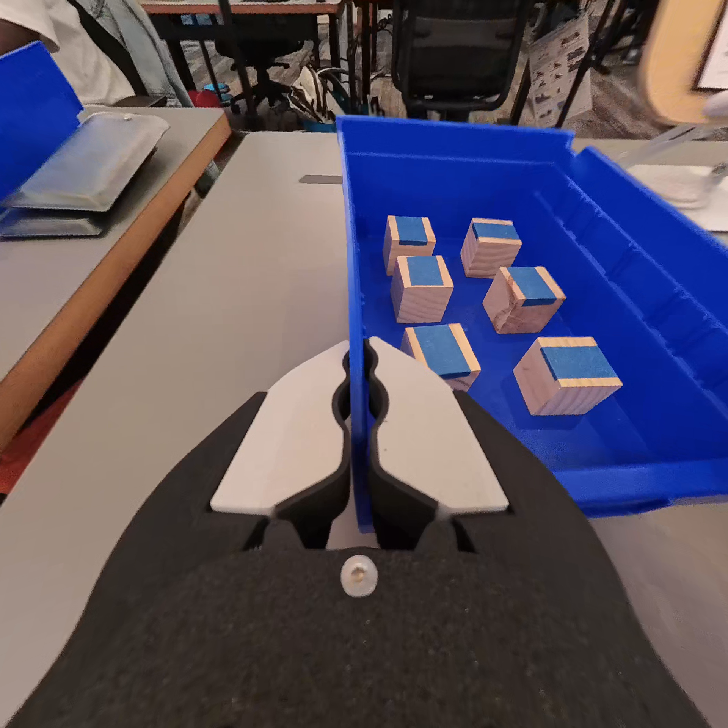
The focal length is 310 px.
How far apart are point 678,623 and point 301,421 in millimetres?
243

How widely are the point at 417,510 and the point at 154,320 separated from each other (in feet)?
1.050

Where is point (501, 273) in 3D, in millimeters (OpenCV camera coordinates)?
(108, -71, 242)

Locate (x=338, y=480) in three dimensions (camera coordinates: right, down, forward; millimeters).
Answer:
(-6, 26, 69)

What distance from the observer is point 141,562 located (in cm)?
5.4

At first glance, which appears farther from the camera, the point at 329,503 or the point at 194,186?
the point at 194,186

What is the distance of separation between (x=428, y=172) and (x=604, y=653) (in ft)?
1.076

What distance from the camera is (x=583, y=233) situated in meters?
0.247

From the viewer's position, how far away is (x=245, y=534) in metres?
0.058

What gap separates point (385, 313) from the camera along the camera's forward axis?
0.260m

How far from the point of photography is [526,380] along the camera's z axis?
214mm

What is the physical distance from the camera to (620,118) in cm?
239.1

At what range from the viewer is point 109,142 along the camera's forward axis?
0.372 m

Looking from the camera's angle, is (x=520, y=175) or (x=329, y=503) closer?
(x=329, y=503)

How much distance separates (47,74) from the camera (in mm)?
400

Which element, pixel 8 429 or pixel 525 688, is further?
pixel 8 429

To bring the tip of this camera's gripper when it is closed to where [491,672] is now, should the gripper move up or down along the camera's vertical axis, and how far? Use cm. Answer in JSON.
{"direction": "down", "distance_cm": 5.0}

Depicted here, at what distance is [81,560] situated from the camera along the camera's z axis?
0.605 ft

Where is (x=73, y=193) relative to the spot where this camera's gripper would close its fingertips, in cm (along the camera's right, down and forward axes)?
(-29.9, -16.6, 17.2)

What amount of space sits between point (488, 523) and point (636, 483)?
0.389 feet

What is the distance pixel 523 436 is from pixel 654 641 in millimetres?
119

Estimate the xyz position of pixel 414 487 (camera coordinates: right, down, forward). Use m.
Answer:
(0.011, 0.027, 0.067)

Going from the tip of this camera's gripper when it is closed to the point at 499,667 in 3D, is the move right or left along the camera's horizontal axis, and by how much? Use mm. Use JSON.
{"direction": "right", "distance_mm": 19}

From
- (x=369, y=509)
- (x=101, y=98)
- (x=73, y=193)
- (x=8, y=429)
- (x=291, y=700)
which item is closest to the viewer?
(x=291, y=700)

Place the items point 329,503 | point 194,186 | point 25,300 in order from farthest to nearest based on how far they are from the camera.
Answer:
point 194,186 > point 25,300 > point 329,503

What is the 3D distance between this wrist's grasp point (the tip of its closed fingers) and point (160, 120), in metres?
0.494

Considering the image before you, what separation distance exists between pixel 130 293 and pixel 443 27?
5.524 feet
